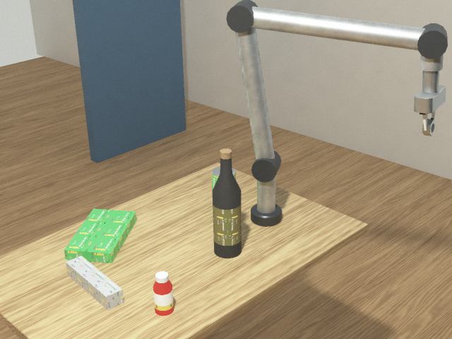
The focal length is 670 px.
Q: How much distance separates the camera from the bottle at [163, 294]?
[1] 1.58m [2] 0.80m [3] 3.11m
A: 1
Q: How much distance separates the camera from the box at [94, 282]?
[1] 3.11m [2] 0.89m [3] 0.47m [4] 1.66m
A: 4
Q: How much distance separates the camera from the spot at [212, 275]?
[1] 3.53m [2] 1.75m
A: 2
